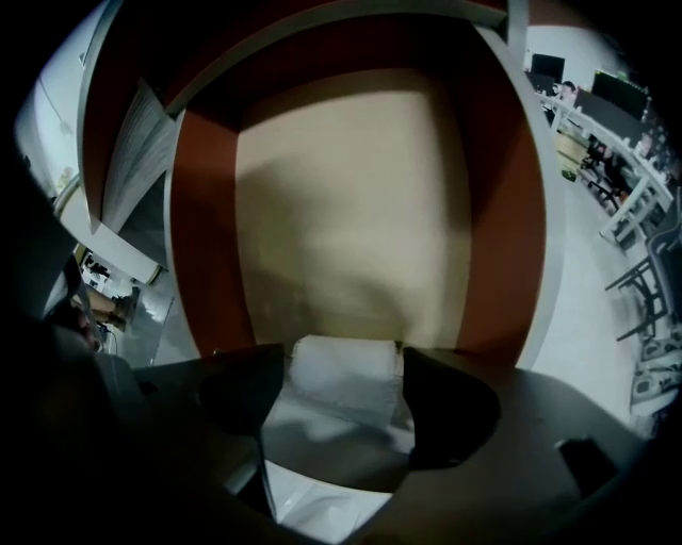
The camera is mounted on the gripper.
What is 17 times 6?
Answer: 17 times 6 is 102.
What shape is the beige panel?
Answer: The beige panel is roughly rectangular, with its sides bowed by the lens.
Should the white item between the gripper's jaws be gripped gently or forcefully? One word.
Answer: Gently
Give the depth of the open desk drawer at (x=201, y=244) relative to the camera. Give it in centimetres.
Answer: 9.3
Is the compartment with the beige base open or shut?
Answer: It is open, so its inside can be seen.
